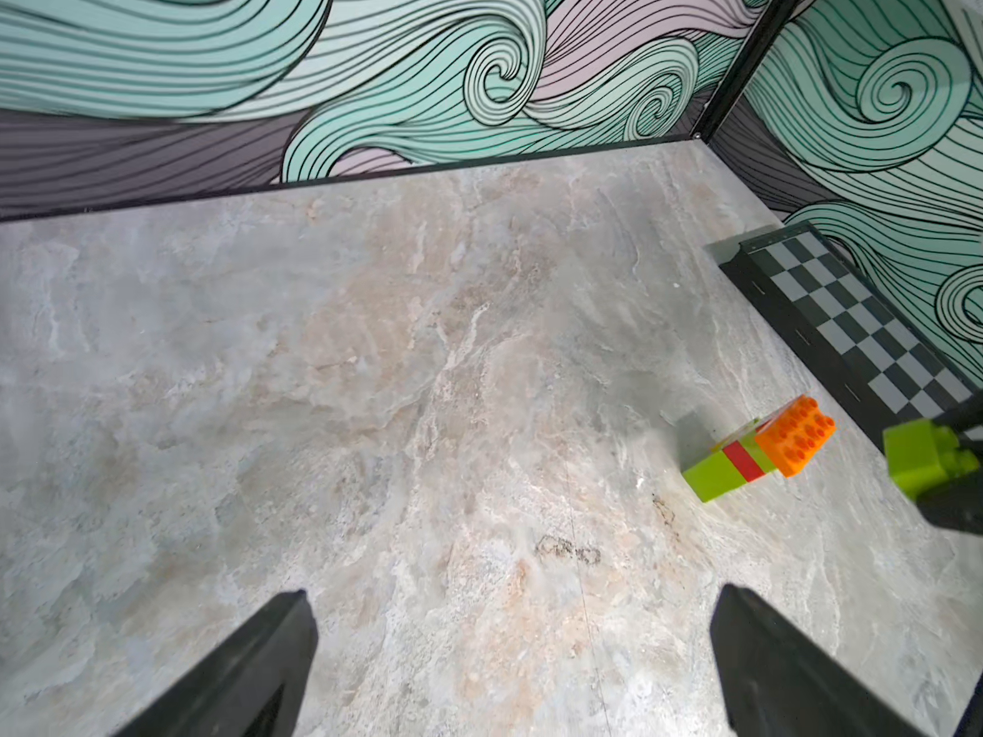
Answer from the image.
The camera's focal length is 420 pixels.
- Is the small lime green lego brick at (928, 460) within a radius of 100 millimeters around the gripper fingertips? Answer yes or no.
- No.
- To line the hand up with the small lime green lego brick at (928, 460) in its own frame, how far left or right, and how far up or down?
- Right by 200 millimeters, down by 39 millimeters.
